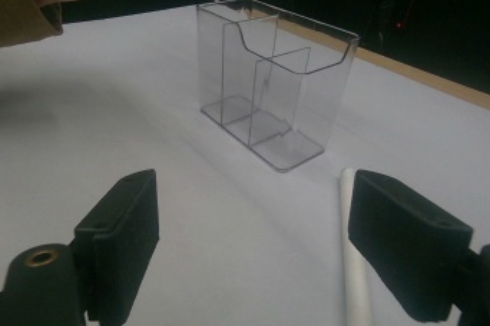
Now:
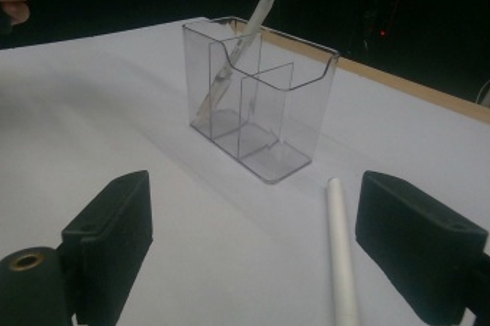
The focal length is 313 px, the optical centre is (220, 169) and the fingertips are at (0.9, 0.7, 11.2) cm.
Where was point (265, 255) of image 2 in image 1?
[275, 245]
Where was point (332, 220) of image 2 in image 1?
[345, 211]
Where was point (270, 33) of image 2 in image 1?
[286, 18]
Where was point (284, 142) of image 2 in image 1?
[297, 130]
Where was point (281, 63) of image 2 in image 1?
[298, 47]
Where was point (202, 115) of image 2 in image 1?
[213, 100]
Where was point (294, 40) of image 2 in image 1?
[311, 24]
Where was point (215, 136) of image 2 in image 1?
[226, 122]
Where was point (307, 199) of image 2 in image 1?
[319, 189]
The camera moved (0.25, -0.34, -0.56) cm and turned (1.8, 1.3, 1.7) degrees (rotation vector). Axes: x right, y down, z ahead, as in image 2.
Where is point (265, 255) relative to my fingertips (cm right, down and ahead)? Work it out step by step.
In image 1: (275, 245)
Lens distortion: small
Corrected for the turn = (275, 245) rotated by (-1.8, -1.3, -1.7) degrees = (271, 254)
Disparity in x = 271 - 265 = 6 px, too small to triangulate
Depth by eye: about 21.0 cm
Right of the camera = (x - centre x) * depth / focal length = (265 - 220) * 21.0 / 313 = 3.0 cm
Down from the camera = (y - centre y) * depth / focal length = (255 - 169) * 21.0 / 313 = 5.8 cm
From the fingertips = (right, down, depth) - fingertips = (3.0, 5.8, 21.0) - (0.9, 0.7, 11.2) = (2.1, 5.1, 9.8) cm
Between the fingers? no
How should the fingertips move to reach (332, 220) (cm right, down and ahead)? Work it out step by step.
In image 1: (345, 211)
Lens distortion: small
Corrected for the turn = (345, 211) rotated by (-1.8, -1.3, -1.7) degrees = (339, 217)
Disparity in x = 339 - 332 = 7 px, too small to triangulate
Depth by eye: about 22.5 cm
Right of the camera = (x - centre x) * depth / focal length = (332 - 220) * 22.5 / 313 = 8.1 cm
Down from the camera = (y - centre y) * depth / focal length = (220 - 169) * 22.5 / 313 = 3.7 cm
From the fingertips = (right, down, depth) - fingertips = (8.1, 3.7, 22.5) - (0.9, 0.7, 11.2) = (7.2, 3.0, 11.3) cm
Between the fingers? no
